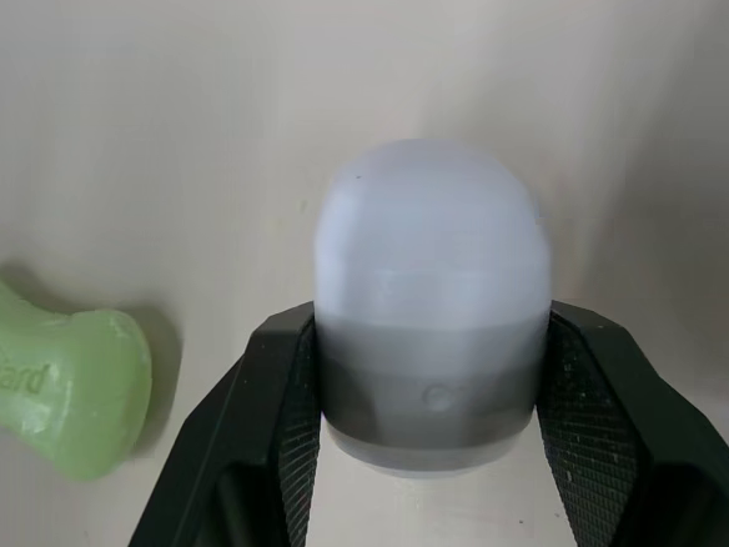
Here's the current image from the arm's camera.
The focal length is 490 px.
**The point at (581, 78) is how far from the camera? (Unit: mm)**
Close to 107 mm.

**i need the depth for the point at (398, 327)
(Unit: mm)**
That's 74 mm.

**Can you tell me whether the point at (626, 481) or the point at (548, 399) is closer to the camera?**
The point at (626, 481), by the look of it.

